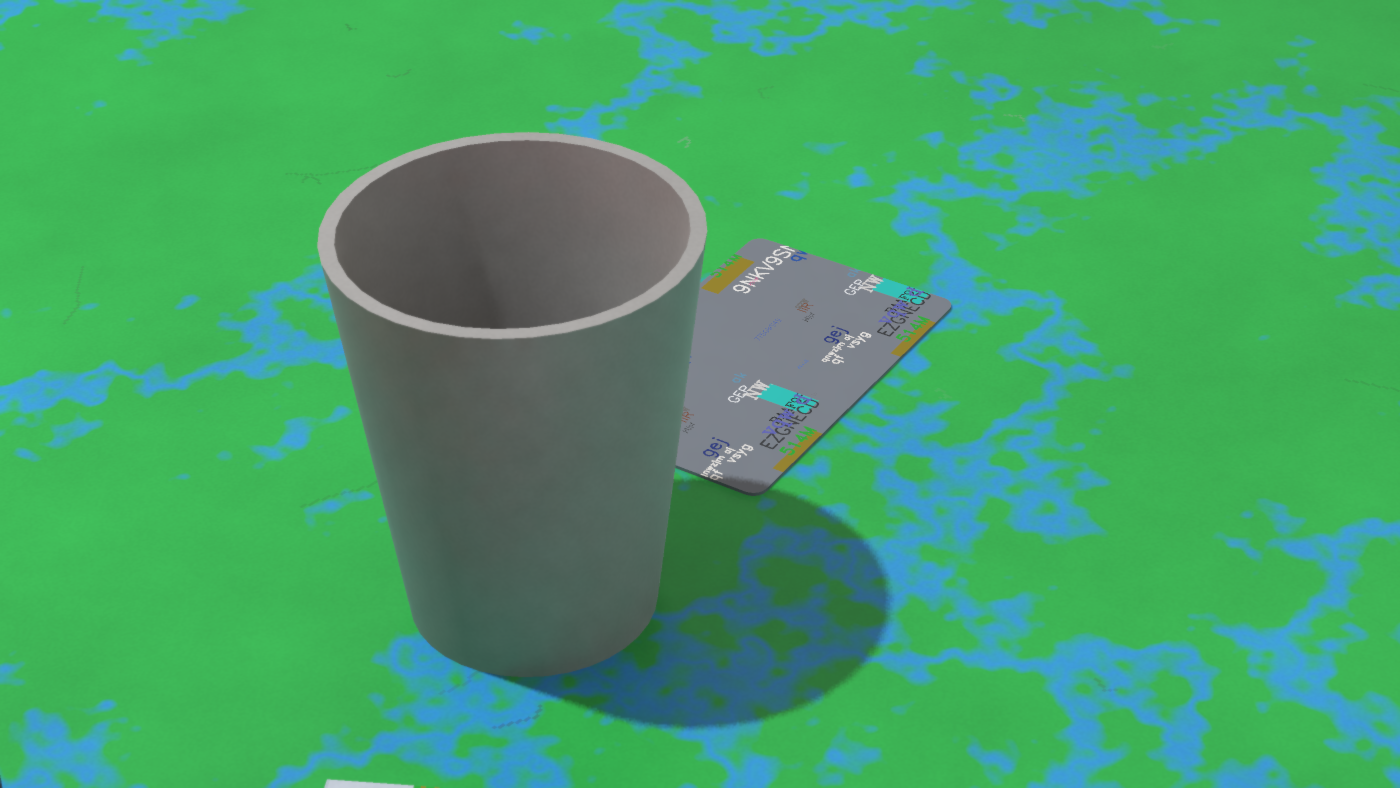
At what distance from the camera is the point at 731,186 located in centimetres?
66.8

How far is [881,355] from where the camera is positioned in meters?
0.606

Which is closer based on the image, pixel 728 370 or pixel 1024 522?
pixel 1024 522

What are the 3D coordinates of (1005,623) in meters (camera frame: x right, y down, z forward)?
(0.060, 0.045, 0.532)

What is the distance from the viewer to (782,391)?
0.596m

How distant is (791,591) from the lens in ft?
1.775

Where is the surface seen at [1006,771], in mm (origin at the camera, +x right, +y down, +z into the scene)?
(56, 69, 498)

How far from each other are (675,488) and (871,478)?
41mm

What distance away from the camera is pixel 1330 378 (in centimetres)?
59.9

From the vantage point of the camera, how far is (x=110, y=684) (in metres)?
0.521

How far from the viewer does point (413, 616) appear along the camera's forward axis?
53.2 cm

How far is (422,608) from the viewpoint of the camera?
522mm

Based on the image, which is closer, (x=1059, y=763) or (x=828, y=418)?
(x=1059, y=763)

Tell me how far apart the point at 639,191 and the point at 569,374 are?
5.5 cm

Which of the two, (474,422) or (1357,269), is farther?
(1357,269)

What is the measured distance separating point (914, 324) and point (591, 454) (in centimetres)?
14.9

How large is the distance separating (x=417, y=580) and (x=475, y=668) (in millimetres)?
21
